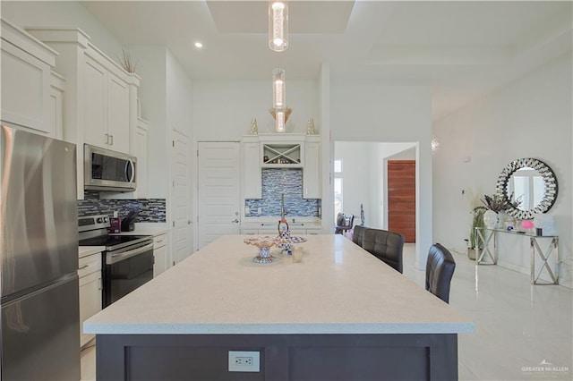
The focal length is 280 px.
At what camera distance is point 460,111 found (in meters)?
6.05

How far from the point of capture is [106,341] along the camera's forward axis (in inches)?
38.6

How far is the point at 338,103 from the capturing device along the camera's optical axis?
4.72m

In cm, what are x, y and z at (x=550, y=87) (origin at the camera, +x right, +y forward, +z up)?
(388, 406, 152)

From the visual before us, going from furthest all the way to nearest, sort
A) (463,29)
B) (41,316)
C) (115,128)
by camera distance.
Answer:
(463,29), (115,128), (41,316)

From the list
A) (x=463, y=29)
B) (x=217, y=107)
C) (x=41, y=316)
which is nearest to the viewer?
(x=41, y=316)

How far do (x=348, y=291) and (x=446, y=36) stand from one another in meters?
3.97

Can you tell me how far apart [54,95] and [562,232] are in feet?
20.0

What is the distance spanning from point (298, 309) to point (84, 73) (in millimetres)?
2730

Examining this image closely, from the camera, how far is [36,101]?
1.91m

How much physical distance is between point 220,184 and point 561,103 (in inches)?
206

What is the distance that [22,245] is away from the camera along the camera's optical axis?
1537 millimetres

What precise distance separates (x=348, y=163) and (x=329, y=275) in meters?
7.17

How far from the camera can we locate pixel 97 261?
233cm

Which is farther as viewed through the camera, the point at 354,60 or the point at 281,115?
the point at 354,60

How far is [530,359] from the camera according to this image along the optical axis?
218 centimetres

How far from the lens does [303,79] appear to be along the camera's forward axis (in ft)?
15.6

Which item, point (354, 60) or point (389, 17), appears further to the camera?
point (354, 60)

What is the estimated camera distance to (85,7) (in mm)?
2965

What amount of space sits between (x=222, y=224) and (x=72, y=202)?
2.95 meters

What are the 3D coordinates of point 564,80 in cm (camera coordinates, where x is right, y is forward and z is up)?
(388, 386, 154)

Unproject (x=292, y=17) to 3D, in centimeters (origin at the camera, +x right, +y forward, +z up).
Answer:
(6, 281, 176)

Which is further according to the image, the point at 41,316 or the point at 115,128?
the point at 115,128
